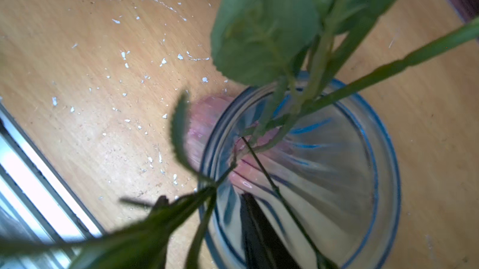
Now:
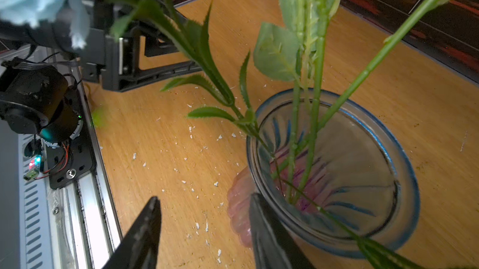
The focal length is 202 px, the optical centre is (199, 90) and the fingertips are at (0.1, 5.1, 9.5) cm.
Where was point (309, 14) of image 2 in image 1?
out of view
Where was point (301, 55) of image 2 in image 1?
[312, 45]
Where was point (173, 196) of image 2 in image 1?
[117, 137]
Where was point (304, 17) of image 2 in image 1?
out of view
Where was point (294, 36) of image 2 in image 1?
out of view
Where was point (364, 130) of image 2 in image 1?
[353, 121]
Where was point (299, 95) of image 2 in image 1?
[283, 92]
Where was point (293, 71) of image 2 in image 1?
[286, 66]
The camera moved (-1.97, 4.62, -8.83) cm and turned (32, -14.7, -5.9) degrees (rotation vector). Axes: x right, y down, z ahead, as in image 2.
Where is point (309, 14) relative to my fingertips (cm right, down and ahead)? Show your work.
Same point in image 1: out of view, so can't triangulate
Estimated depth ≈ 13.3 cm
Right of the camera ≈ 7.2 cm
Down from the camera ≈ -4.7 cm
From the fingertips = (right, down, depth) - fingertips = (7.2, -4.7, 13.3) - (0.1, 5.1, 9.5) = (7.1, -9.8, 3.8) cm
Would the fingertips close on that exact spot? no
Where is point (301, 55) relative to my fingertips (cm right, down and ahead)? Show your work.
Same point in image 1: (312, 45)
Lens distortion: small
Corrected for the turn = (312, 45) rotated by (-32, 14.7, 5.9) degrees = (403, 184)
Parallax in y = 184 - 55 = 129 px
Pixels from centre = 184 - 90 = 94 px
Depth = (focal length * move down - pixels from centre * move ahead) / parallax = (202 * 4.62 - 94 * (-8.83)) / 129 = (933.24 - (-830.02)) / 129 = 1763.26 / 129 = 13.7 cm
Right of the camera ≈ 7.0 cm
Down from the camera ≈ -2.2 cm
From the fingertips = (right, down, depth) - fingertips = (7.0, -2.2, 13.7) - (0.1, 5.1, 9.5) = (6.9, -7.3, 4.2) cm
Would the fingertips close on that exact spot? no
